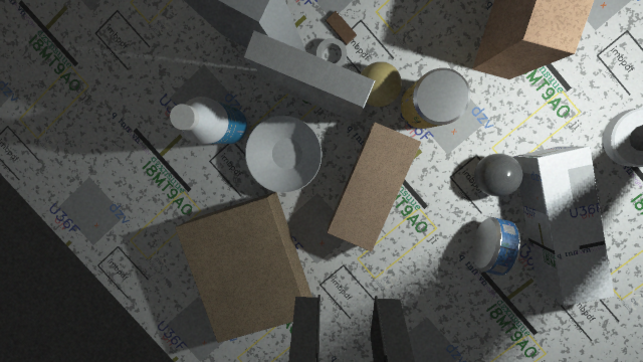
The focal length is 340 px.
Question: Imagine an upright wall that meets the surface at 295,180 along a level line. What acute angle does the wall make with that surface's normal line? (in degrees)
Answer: 46°.

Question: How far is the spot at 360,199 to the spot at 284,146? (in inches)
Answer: 6 in.

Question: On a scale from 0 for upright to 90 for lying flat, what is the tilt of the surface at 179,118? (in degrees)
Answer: 90°.

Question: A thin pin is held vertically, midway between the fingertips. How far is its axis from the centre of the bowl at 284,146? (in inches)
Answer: 4 in.

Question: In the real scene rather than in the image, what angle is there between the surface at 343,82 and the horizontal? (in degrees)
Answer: 0°.

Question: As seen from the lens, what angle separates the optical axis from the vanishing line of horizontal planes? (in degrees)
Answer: 83°.

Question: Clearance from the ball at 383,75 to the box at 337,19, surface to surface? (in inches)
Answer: 2 in.

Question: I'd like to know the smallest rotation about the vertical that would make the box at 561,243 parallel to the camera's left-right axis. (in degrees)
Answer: 77°.

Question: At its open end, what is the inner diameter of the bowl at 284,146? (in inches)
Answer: 5 in.

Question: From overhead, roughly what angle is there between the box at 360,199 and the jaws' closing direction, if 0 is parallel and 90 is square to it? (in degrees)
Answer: 68°.

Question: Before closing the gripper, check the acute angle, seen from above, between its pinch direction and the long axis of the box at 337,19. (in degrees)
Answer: 47°.

